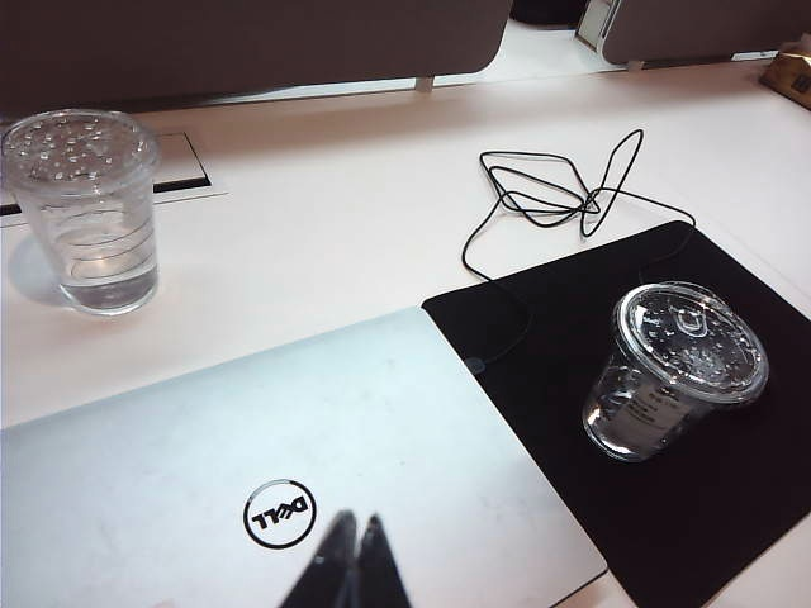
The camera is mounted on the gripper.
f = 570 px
> Should the TCP slide left or right to align with the closed laptop at (x=254, y=483)?
Left
> distance camera the closed laptop at (x=254, y=483)
34.3 centimetres
